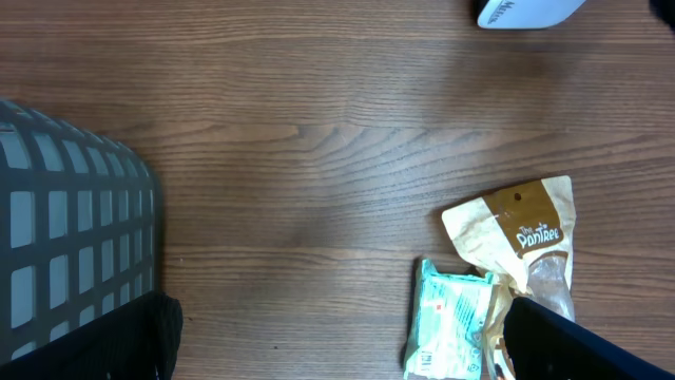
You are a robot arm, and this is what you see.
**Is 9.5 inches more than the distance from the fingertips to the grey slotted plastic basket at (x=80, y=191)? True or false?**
True.

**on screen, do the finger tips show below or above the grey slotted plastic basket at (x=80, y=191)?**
Below.

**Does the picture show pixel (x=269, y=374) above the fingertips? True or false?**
False.

